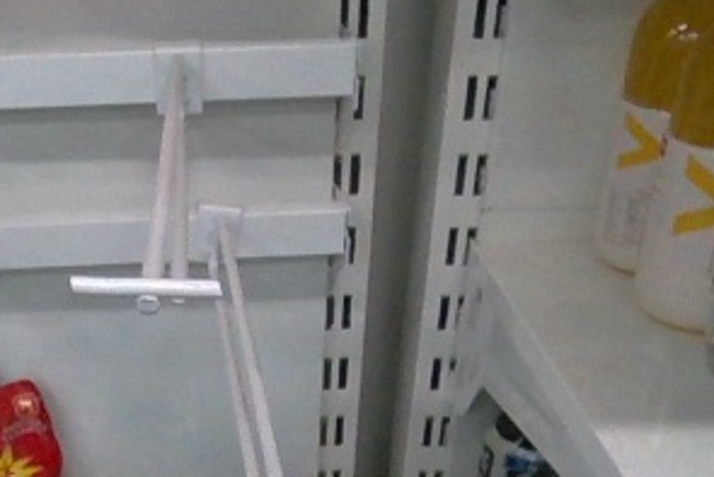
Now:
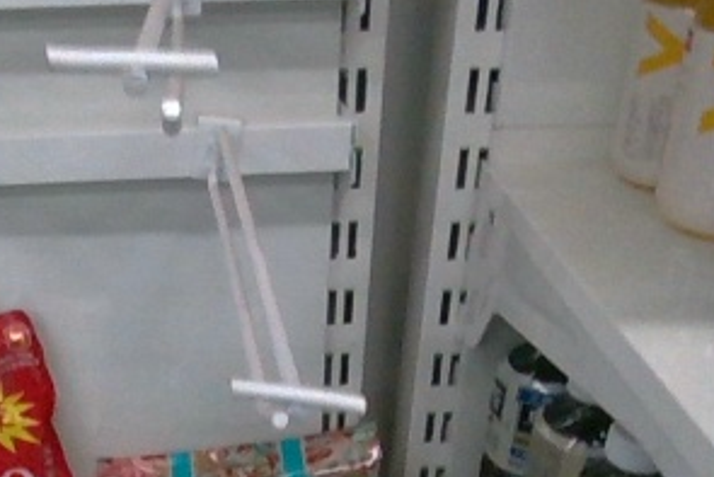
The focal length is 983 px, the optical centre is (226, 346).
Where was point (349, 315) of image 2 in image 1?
[344, 381]
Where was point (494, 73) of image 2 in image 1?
[482, 159]
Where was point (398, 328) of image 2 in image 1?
[391, 388]
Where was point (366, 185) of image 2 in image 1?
[360, 260]
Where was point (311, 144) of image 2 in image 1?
[306, 230]
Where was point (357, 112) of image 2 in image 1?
[350, 195]
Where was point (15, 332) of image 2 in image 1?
[24, 400]
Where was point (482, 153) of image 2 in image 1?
[471, 233]
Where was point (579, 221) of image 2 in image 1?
[561, 308]
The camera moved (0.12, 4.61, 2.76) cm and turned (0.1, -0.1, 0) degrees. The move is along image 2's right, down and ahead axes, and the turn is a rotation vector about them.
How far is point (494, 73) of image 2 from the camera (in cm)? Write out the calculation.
Match in image 1: (482, 159)
Lens distortion: small
Corrected for the turn = (482, 159) rotated by (-0.1, 0.1, 0) degrees = (484, 161)
Disparity in y = 161 - 73 = 88 px
Pixels from centre = 161 - 346 = -185 px
Depth = (focal length · move down - pixels from centre · move ahead) / disparity = (983 · 4.61 - (-185) · 2.76) / 88 = (4531.63 - (-510.6)) / 88 = 5042.23 / 88 = 57.3 cm
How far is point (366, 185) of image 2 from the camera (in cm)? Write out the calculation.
Match in image 1: (360, 260)
Lens distortion: small
Corrected for the turn = (360, 260) rotated by (-0.1, 0.1, 0) degrees = (362, 262)
Disparity in y = 262 - 185 = 77 px
Pixels from centre = 262 - 346 = -84 px
Depth = (focal length · move down - pixels from centre · move ahead) / disparity = (983 · 4.61 - (-84) · 2.76) / 77 = (4531.63 - (-231.84)) / 77 = 4763.47 / 77 = 61.9 cm
